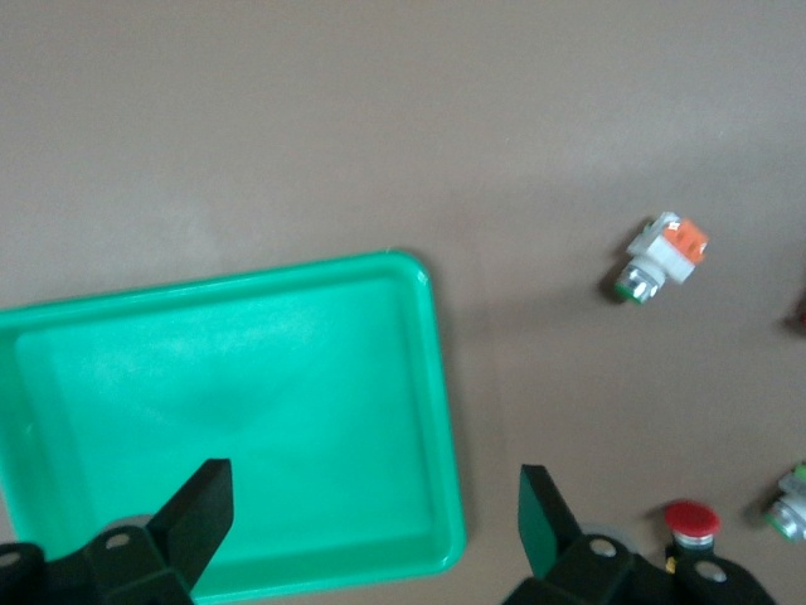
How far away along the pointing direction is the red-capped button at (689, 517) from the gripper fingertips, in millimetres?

Roughly 212 millimetres ahead of the tips.

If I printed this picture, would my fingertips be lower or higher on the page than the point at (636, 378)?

The fingertips are lower in the picture.

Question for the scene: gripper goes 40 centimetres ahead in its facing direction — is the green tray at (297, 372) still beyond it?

nope

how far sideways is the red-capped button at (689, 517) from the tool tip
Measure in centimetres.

About 23.5 centimetres to the right, I think.

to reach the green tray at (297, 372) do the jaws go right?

nope

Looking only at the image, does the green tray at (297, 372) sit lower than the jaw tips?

Nope.

